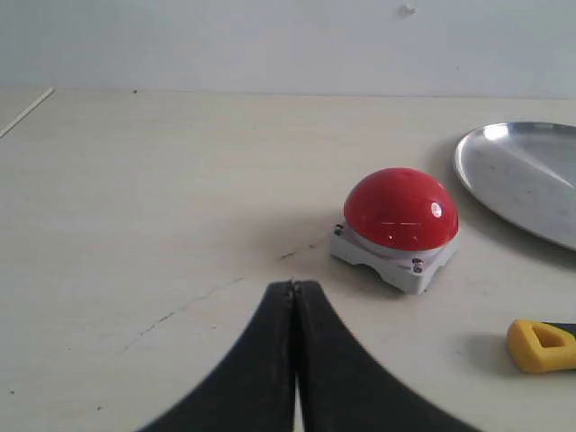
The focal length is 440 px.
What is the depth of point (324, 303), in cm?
9.9
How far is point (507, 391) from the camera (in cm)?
28.8
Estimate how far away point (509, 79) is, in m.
0.664
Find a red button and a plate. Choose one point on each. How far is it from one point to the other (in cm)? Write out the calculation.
Red button: at (400, 209), depth ≈ 31.7 cm
Plate: at (517, 166), depth ≈ 51.0 cm
Offset in the image plane ≈ 18.6 cm
Depth offset = 51.0 − 31.7 = 19.3 cm
Straight-line distance = √(offset in the image plane² + depth offset²) = √(18.6² + 19.3²) = 26.8 cm
